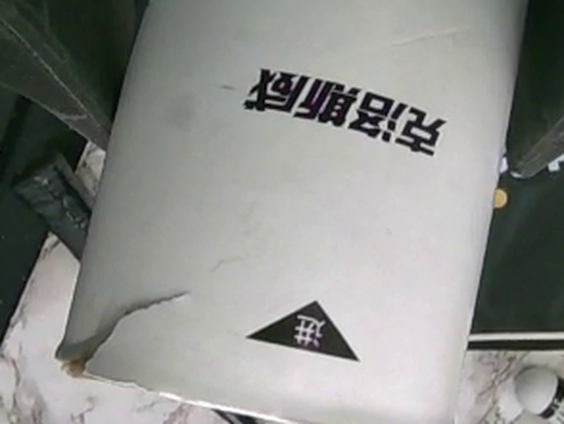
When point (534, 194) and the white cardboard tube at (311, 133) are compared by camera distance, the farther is point (534, 194).
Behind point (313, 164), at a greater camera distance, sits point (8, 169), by 28.9 centimeters.
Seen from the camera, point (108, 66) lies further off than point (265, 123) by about 2.9 centimeters.
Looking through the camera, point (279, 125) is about 9.3 centimeters away.
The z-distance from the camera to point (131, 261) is 9.6 centimeters.
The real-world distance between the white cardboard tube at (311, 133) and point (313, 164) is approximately 0.4 centimeters.
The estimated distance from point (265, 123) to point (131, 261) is 2.4 centimeters.
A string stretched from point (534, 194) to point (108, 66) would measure 25.1 centimeters.
